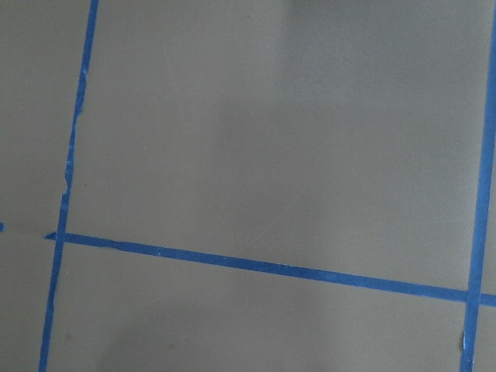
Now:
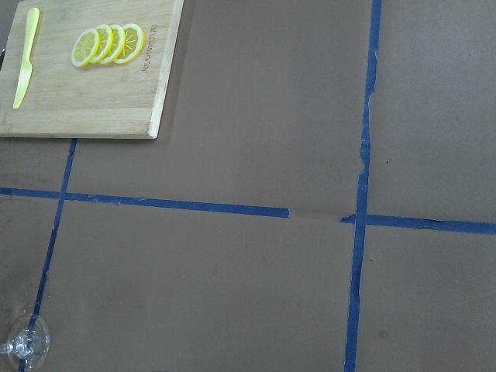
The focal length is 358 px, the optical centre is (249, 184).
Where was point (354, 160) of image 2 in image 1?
[59, 180]
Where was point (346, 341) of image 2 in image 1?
[41, 342]
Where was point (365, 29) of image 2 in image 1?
[80, 45]
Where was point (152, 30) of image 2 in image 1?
out of view
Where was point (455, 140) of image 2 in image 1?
[139, 169]
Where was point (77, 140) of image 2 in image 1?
out of view
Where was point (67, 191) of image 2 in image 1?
out of view
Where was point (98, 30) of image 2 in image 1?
out of view
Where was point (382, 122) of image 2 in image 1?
[85, 146]
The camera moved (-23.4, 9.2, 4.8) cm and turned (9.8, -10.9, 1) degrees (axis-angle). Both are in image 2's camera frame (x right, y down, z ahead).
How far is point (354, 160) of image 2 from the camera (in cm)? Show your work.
Match in image 1: (59, 180)
Lens distortion: small
Without the rotation = (59, 180) rotated by (-9.8, 10.9, -1) degrees = (138, 242)
Shift in x = 138 - 354 = -216 px
Pixels from centre = 138 - 249 = -111 px
Depth = (focal length × move right - pixels from centre × move ahead) / shift = (358 × (-23.4) - (-111) × 4.8) / (-216) = (-8377.2 - (-532.8)) / (-216) = -7844.4 / (-216) = 36.3 cm
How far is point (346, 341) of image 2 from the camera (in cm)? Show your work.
Match in image 1: (41, 342)
Lens distortion: small
Without the rotation = (41, 342) rotated by (-9.8, 10.9, -1) degrees = (113, 406)
Shift in x = 113 - 346 = -233 px
Pixels from centre = 113 - 249 = -136 px
Depth = (focal length × move right - pixels from centre × move ahead) / shift = (358 × (-23.4) - (-136) × 4.8) / (-233) = (-8377.2 - (-652.8)) / (-233) = -7724.4 / (-233) = 33.2 cm
